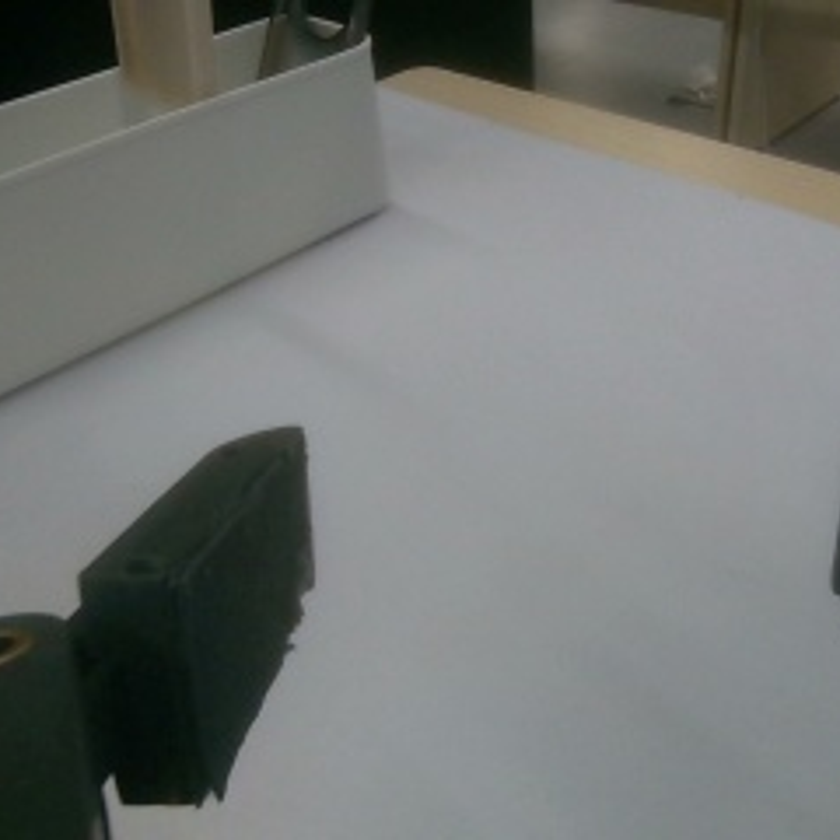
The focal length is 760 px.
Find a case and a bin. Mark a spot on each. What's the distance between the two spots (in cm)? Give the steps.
Case: at (148, 229), depth ≈ 36.1 cm
Bin: at (82, 194), depth ≈ 33.3 cm
Gap across the image ≈ 1.9 cm
Depth gap = 36.1 - 33.3 = 2.8 cm
Distance = √(gap across the image² + depth gap²) = √(1.9² + 2.8²) = 3.4 cm
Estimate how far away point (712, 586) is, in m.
0.250
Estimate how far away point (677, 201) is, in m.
0.438
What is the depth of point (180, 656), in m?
0.066
